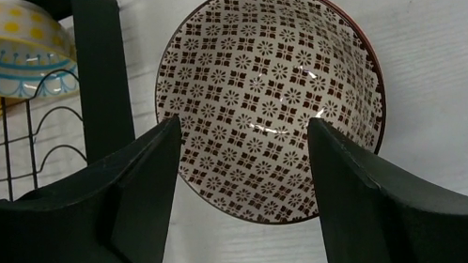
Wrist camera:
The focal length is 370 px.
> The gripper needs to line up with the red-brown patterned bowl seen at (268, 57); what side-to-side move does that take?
Maybe 1.4 centimeters right.
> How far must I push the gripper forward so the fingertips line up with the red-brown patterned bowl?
Approx. 7.0 centimeters.
